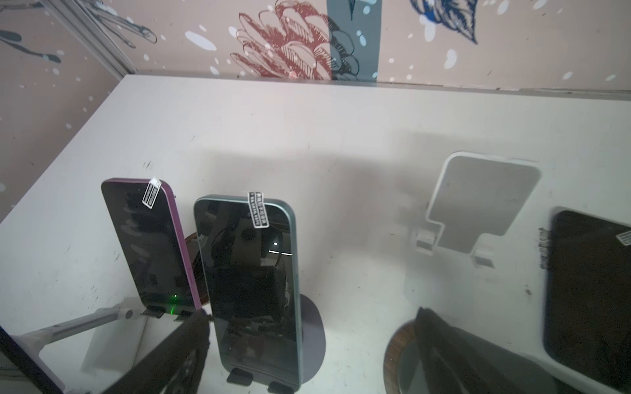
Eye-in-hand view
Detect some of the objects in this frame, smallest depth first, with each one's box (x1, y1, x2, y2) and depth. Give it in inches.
- smartphone: [194, 195, 303, 391]; 5.8 in
- smartphone: [101, 178, 201, 315]; 8.4 in
- round wooden object: [383, 321, 416, 394]; 8.9 in

